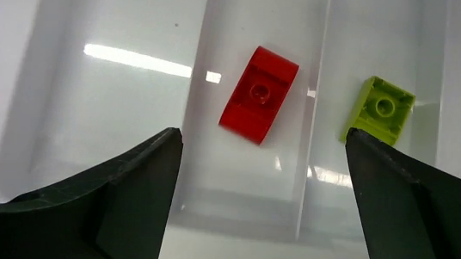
Prompt: After a left-right flip of the image, is the red brick located at (259,94) to the right or left of the lime brick located at (381,108)?
Response: right

Prompt: From the camera's view, which side of the red brick located at (259,94) should you push, right or left, to slide it toward the lime brick located at (381,108)?
Response: left

